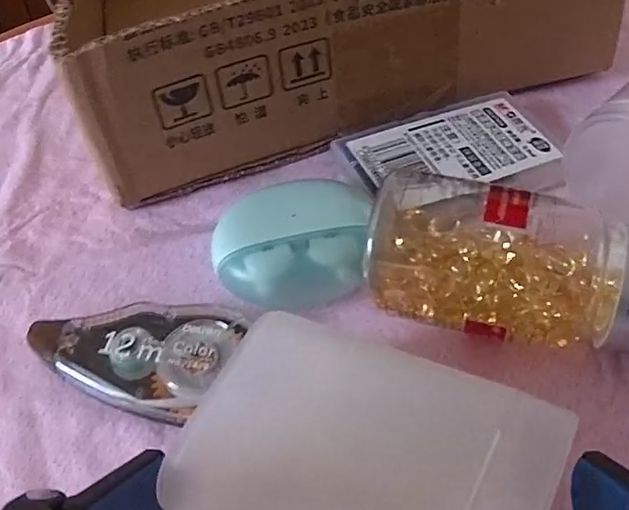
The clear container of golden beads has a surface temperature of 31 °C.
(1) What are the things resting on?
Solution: They are resting on a pink cloth.
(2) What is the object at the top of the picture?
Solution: A cardboard box
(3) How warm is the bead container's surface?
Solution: Its surface is at 31 °C.
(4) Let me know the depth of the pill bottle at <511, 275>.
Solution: Around 15.9 cm.
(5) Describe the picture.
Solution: A cardboard box, a pale teal egg-shaped case, a clear container of golden beads, a correction-tape-like dispenser, a frosted translucent item and a flat labelled pack lie on pink fabric.
